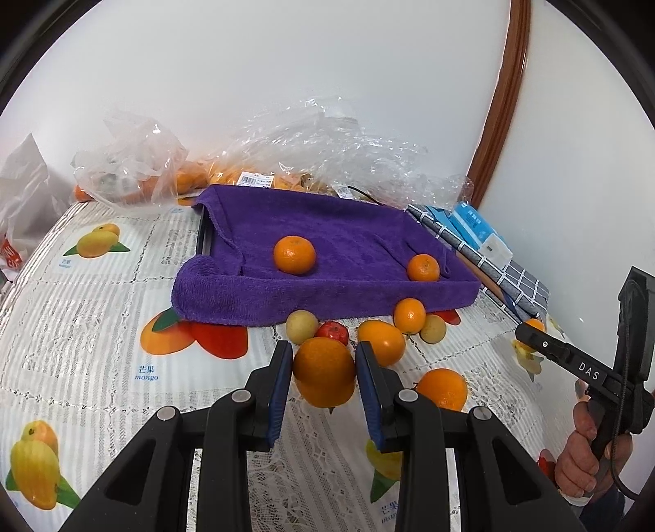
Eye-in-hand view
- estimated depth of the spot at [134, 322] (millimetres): 148
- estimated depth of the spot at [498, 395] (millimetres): 183
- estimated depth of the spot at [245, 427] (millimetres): 66
